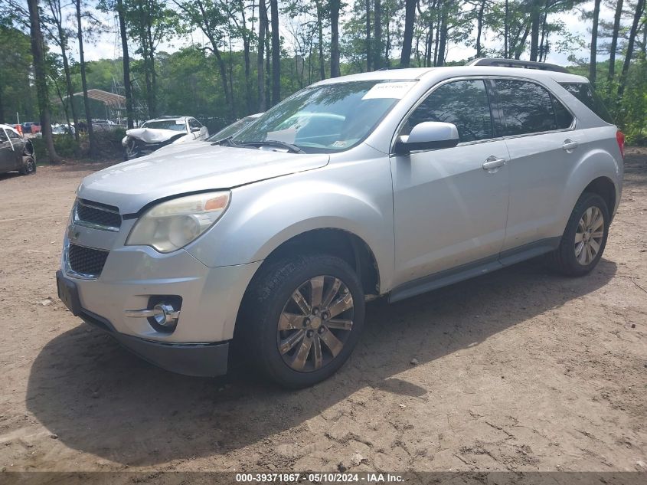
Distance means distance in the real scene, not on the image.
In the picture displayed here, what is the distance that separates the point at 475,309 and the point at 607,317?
1.01m

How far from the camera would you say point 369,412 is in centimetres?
289

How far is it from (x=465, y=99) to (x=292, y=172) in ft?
5.62

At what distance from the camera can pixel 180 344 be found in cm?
272

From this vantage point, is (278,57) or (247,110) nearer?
(278,57)

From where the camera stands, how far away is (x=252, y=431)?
8.95ft

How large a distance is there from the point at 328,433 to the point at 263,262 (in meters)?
0.96

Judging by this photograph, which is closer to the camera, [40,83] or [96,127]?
[40,83]

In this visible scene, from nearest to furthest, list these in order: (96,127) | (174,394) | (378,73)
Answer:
(174,394) < (378,73) < (96,127)

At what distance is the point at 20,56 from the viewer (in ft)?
105

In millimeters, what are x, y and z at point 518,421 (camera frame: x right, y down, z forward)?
(1044, 958, 2789)

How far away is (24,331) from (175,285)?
212 centimetres

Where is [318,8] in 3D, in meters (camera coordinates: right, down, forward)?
(-0.26, -11.15, 24.83)

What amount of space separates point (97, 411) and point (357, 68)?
3863cm

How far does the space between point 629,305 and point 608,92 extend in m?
20.9

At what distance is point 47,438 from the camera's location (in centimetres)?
269

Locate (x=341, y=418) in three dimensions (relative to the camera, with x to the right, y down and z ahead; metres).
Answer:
(0.10, 0.96, 2.83)

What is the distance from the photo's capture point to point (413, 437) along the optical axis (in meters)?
2.67

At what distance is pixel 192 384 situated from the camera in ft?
10.6

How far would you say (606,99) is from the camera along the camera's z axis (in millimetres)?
20812

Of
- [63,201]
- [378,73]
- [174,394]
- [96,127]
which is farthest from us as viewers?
[96,127]

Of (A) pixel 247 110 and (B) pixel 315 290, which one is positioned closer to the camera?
(B) pixel 315 290

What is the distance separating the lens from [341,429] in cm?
274
